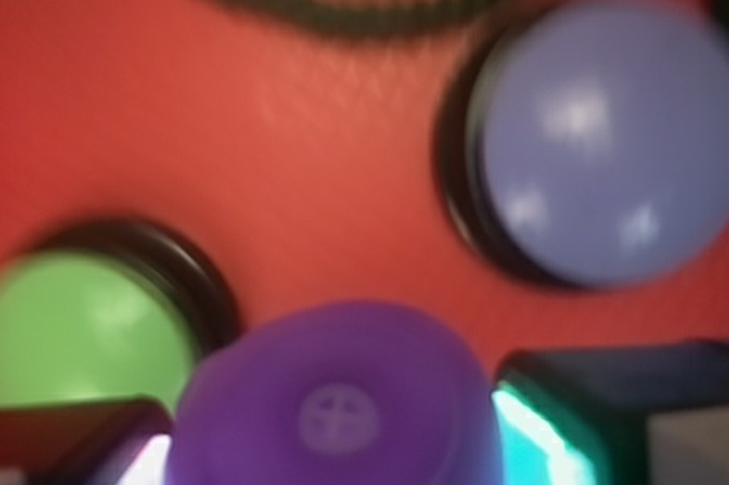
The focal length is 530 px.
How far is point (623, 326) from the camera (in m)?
0.173
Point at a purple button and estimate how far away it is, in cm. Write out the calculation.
Pixel: (610, 116)
Edges: (546, 16), (688, 257)
Size in pixels = sqrt((688 - 546)**2 + (257 - 16)**2) = 280 px
Real size ~ 7.4 cm
Distance from the camera = focal length * real size / size in pixels = 530 * 7.4 / 280 = 14.0 cm
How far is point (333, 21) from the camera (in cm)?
15.9
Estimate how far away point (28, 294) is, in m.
0.148
